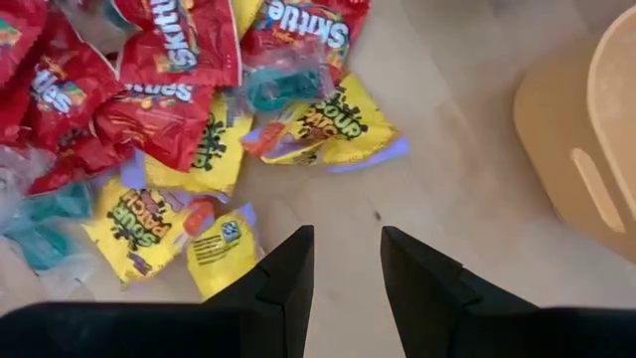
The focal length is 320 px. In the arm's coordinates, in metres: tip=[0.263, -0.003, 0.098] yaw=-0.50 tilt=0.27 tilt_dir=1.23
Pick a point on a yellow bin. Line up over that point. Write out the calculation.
Yellow bin: pixel (574, 100)
Where the gripper would land: (343, 194)
Error right in the image ≈ 0.100 m
Error up in the image ≈ 0.051 m
Image right, in the arm's axes = (cos(yaw), sin(yaw)) = (cos(-0.50), sin(-0.50)) = (0.878, -0.479)
Image up, in the arm's axes = (-sin(yaw), cos(yaw)) = (0.479, 0.878)
Move = error right * image right + error up * image up = 0.100 * (0.878, -0.479) + 0.051 * (0.479, 0.878) = (0.112, -0.003) m
Goal = tip + move = (0.263, -0.003) + (0.112, -0.003) = (0.375, -0.006) m
Distance to move = sqrt(0.112^2 + (-0.003)^2) = 0.112 m
Lined up already (within 0.02 m)? 0.112 >= 0.02, so no
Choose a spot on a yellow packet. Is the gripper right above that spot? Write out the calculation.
Yellow packet: pixel (224, 250)
Where the gripper would land: (343, 194)
Error right in the image ≈ -0.072 m
Error up in the image ≈ -0.030 m
Image right, in the arm's axes = (cos(yaw), sin(yaw)) = (cos(-0.50), sin(-0.50)) = (0.878, -0.479)
Image up, in the arm's axes = (-sin(yaw), cos(yaw)) = (0.479, 0.878)
Move = error right * image right + error up * image up = -0.072 * (0.878, -0.479) + (-0.030) * (0.479, 0.878) = (-0.078, 0.008) m
Goal = tip + move = (0.263, -0.003) + (-0.078, 0.008) = (0.185, 0.005) m
Distance to move = sqrt((-0.078)^2 + 0.008^2) = 0.078 m
Lined up (within 0.02 m)? 0.078 >= 0.02, so no
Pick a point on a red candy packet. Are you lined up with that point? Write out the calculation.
Red candy packet: pixel (292, 21)
Where the gripper would land: (343, 194)
Error right in the image ≈ -0.030 m
Error up in the image ≈ 0.105 m
Image right, in the arm's axes = (cos(yaw), sin(yaw)) = (cos(-0.50), sin(-0.50)) = (0.878, -0.479)
Image up, in the arm's axes = (-sin(yaw), cos(yaw)) = (0.479, 0.878)
Move = error right * image right + error up * image up = -0.030 * (0.878, -0.479) + 0.105 * (0.479, 0.878) = (0.024, 0.107) m
Goal = tip + move = (0.263, -0.003) + (0.024, 0.107) = (0.287, 0.104) m
Distance to move = sqrt(0.024^2 + 0.107^2) = 0.110 m
Lined up (within 0.02 m)? 0.110 >= 0.02, so no
